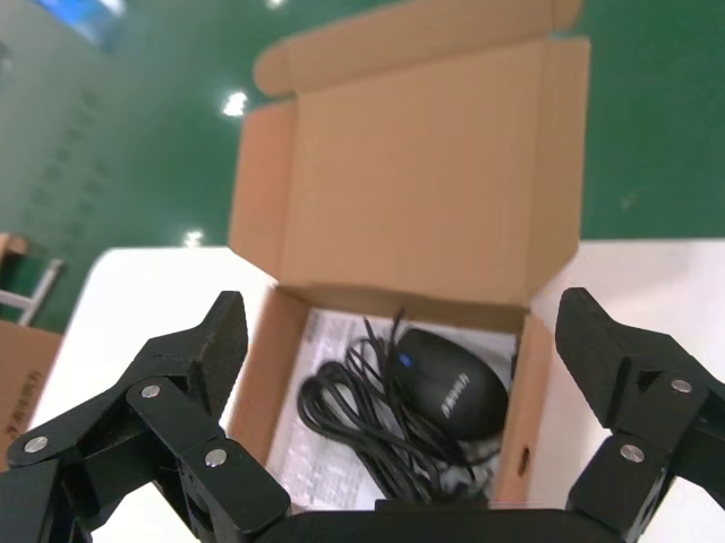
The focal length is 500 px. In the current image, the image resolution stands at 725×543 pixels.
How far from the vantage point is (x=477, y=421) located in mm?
320

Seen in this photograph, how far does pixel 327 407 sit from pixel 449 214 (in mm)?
187

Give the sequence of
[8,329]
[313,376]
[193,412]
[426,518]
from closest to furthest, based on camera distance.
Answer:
[426,518], [193,412], [313,376], [8,329]

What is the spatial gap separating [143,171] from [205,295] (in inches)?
85.74

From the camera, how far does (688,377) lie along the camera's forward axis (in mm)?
100

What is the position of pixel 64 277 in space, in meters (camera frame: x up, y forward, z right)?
(-0.033, 2.646, -1.585)

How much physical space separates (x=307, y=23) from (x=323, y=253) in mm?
1928

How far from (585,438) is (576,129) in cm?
19.0

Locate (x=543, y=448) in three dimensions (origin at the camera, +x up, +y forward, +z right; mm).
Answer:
(-116, 319, 119)

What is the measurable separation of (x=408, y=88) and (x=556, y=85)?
113 mm

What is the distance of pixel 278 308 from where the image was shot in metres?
0.441

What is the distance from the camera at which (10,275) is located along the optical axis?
3.076 metres

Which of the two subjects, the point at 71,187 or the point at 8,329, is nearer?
the point at 8,329

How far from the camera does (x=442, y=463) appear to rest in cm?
33.8

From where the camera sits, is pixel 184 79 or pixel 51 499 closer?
pixel 51 499

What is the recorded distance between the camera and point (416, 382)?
0.347 meters

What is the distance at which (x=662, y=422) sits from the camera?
0.086 meters

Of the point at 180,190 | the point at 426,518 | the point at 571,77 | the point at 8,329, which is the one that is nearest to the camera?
the point at 426,518

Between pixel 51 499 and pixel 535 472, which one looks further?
pixel 535 472

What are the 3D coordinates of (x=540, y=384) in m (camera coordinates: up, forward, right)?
(-0.074, 0.319, 0.117)

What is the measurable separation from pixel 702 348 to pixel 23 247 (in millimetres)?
3530

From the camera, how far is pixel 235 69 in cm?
226.6

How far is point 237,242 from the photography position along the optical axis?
0.426 meters
